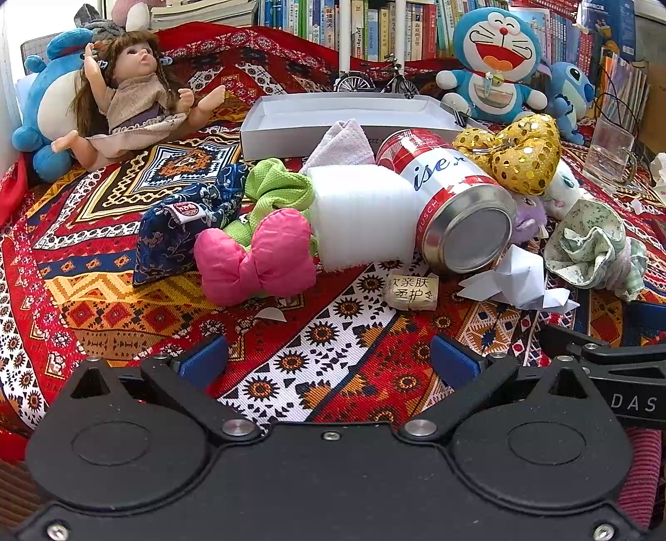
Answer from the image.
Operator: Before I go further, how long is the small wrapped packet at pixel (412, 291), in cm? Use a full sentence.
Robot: Measured along its longest side, the small wrapped packet at pixel (412, 291) is about 3.0 cm.
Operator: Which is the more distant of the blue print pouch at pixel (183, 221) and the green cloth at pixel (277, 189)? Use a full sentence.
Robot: Seen from the camera, of the blue print pouch at pixel (183, 221) and the green cloth at pixel (277, 189) the further one is the green cloth.
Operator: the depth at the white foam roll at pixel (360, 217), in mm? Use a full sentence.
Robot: The range from the camera to the white foam roll at pixel (360, 217) is 162 mm.
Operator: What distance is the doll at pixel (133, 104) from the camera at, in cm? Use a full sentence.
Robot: The distance from the camera to the doll at pixel (133, 104) is 31.9 cm.
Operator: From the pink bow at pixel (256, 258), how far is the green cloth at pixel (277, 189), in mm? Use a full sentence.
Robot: The distance of the pink bow at pixel (256, 258) from the green cloth at pixel (277, 189) is about 43 mm.
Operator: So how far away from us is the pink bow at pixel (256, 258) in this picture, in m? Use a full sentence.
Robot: From where the picture was taken, the pink bow at pixel (256, 258) is about 0.147 m away.
